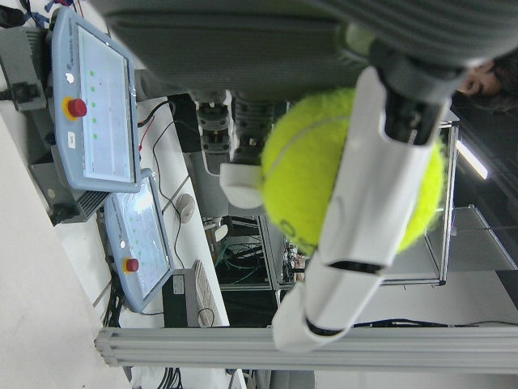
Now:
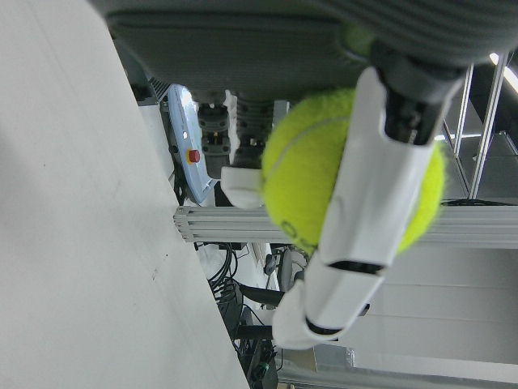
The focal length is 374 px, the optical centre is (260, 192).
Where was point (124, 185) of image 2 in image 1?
[29, 319]
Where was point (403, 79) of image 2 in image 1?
on the gripper
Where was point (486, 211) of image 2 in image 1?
[408, 335]
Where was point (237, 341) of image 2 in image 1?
out of view
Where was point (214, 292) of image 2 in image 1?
out of view
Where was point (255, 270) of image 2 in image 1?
[214, 373]
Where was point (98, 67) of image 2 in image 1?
[6, 202]
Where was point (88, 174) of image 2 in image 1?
out of view
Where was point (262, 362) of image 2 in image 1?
out of view
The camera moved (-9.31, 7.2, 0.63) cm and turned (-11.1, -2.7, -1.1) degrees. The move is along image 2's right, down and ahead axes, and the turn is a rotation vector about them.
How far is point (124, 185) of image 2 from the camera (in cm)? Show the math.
In image 1: (29, 319)
Lens distortion: small
Corrected for the turn = (29, 319) rotated by (11.1, 2.7, 1.1) degrees = (60, 236)
Shift in x = 60 - 124 = -64 px
Pixels from centre = 60 - 260 = -200 px
Depth = (focal length × move right - pixels from centre × move ahead) / shift = (374 × (-9.31) - (-200) × 0.63) / (-64) = (-3481.94 - (-126)) / (-64) = -3355.94 / (-64) = 52.4 cm
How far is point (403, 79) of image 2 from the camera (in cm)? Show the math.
In image 1: it moves with the camera, so can't triangulate
Depth by eye ≈ 7.4 cm
